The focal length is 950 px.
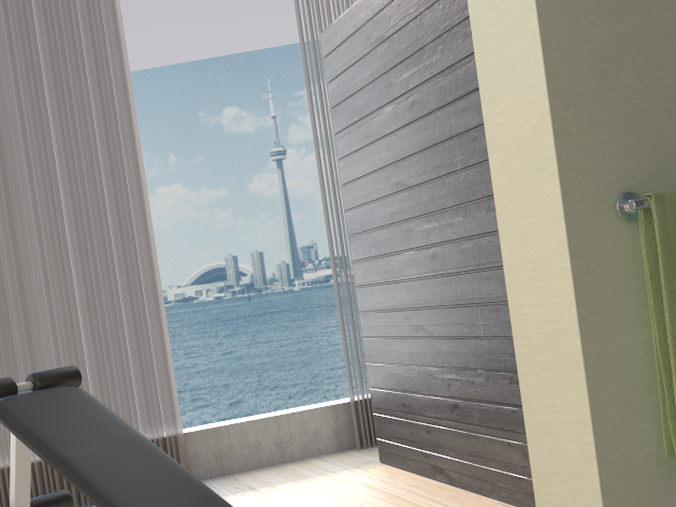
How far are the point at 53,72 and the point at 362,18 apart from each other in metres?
1.60

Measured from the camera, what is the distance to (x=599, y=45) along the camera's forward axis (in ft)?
4.75

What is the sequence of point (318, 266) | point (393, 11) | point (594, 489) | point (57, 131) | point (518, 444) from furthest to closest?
point (318, 266) → point (57, 131) → point (393, 11) → point (518, 444) → point (594, 489)

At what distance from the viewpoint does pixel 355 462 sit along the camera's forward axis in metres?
4.80

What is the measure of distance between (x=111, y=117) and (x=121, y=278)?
80 centimetres

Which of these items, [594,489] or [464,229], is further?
[464,229]

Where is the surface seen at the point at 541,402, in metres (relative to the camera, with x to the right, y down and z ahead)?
(0.33, 0.24, 1.52)

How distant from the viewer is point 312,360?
34551 millimetres

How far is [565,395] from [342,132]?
331 centimetres

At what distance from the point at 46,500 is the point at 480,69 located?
254 centimetres

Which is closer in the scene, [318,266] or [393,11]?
[393,11]

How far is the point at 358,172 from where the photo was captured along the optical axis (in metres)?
4.51

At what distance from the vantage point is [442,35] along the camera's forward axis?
358 cm

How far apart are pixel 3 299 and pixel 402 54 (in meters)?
2.23

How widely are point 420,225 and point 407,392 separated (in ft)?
2.70

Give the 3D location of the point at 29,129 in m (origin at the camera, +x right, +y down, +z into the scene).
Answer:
(-1.48, -0.59, 4.74)

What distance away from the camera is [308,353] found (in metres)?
34.6

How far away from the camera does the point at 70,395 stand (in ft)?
10.7

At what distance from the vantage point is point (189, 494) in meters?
2.90

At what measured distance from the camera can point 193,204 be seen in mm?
35382

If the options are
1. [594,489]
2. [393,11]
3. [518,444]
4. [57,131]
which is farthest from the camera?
[57,131]

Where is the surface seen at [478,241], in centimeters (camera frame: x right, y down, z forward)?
(52, -5, 348)

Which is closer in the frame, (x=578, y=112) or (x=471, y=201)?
(x=578, y=112)
